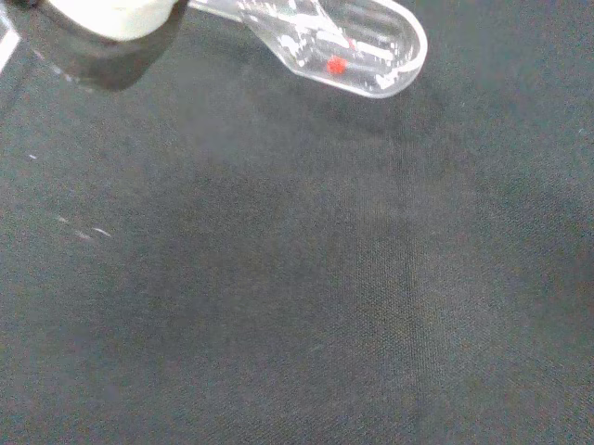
sensor-to-point <368, 78> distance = 23 cm.
tabletop in view = Yes.
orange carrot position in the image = Not in view.
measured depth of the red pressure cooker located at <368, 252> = Red pressure cooker not found.
point <484, 221> camera depth = 20 cm.
